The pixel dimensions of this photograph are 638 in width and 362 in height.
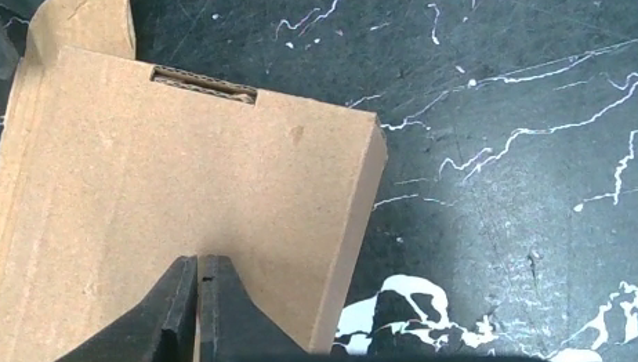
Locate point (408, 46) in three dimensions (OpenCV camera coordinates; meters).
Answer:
(0.027, -0.043, 0.197)

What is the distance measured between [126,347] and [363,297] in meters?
0.12

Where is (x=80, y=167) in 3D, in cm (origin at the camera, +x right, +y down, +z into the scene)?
(-6.4, -0.4, 15.4)

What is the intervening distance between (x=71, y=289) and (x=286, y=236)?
0.06 m

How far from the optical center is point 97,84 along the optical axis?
0.509ft

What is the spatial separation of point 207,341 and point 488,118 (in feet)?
0.43

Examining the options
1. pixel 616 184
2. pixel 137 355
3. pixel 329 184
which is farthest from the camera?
pixel 616 184

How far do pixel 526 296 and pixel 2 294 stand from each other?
5.99 inches

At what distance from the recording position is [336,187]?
14.2 centimetres

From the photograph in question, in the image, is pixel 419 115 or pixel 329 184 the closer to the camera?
pixel 329 184

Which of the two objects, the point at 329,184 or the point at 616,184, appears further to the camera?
the point at 616,184

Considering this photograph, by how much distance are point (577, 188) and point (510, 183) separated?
1.8 cm

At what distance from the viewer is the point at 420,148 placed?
19.4 centimetres

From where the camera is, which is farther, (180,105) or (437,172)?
(437,172)

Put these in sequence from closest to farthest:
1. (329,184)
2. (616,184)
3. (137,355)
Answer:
(137,355) → (329,184) → (616,184)

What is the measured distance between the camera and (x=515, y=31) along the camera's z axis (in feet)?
0.63

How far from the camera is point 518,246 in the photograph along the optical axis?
0.19m

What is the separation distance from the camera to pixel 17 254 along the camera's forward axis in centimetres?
15.5

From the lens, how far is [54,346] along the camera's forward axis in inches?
5.96

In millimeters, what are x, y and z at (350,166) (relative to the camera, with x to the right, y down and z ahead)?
(7, -3, 141)

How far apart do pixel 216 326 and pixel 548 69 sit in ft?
0.46

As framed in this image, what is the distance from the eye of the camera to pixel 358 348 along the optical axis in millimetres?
193

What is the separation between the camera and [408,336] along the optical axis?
19.1 cm
